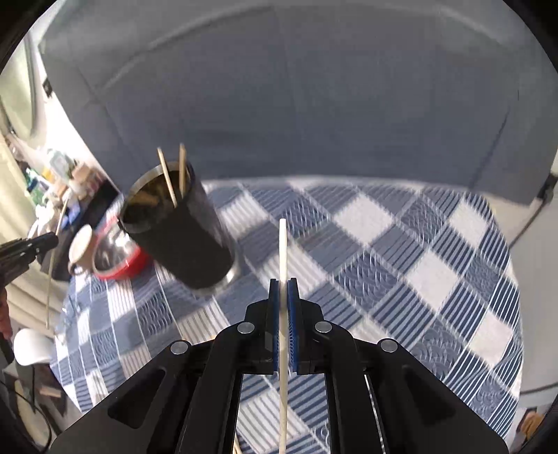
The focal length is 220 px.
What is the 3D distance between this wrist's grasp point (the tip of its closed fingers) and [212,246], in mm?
147

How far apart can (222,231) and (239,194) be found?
0.524ft

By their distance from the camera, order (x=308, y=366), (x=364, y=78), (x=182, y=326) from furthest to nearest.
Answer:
(x=182, y=326) → (x=364, y=78) → (x=308, y=366)

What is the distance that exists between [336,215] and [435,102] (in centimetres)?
24.8

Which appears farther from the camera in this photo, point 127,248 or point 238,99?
point 127,248

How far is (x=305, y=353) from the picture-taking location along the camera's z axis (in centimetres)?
7.0

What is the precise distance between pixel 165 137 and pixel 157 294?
0.297m

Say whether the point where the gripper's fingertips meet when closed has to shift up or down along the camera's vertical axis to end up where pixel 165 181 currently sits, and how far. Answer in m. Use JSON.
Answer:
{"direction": "up", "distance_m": 0.103}

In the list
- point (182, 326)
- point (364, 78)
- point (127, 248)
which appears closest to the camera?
point (364, 78)

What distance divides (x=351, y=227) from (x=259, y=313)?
0.876 ft

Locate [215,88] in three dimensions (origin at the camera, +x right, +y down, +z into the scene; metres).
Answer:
(-0.096, -0.219, 0.264)

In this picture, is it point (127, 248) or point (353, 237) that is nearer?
point (353, 237)

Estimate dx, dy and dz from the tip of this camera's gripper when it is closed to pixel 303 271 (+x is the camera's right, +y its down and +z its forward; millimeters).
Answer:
(34, 18, 168)

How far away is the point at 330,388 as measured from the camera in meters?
0.053

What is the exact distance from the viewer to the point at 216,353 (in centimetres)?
6.5

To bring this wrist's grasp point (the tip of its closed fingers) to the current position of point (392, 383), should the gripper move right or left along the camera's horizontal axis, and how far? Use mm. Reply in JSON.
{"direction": "right", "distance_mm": 35}

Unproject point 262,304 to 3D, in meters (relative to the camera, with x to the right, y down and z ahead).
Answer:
(-0.008, 0.034, 0.099)

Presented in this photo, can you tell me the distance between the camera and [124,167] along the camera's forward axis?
0.445 m

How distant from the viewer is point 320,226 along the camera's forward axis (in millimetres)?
336

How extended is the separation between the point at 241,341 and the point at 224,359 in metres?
0.010

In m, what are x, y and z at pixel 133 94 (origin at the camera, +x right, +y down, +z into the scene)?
(-0.268, -0.256, 0.266)

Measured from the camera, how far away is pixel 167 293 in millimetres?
313

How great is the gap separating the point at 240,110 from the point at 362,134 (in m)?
0.192

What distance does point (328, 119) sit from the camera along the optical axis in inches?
11.18

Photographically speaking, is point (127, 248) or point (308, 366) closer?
point (308, 366)

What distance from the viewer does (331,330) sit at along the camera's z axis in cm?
7.8

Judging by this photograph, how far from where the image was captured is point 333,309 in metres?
0.259
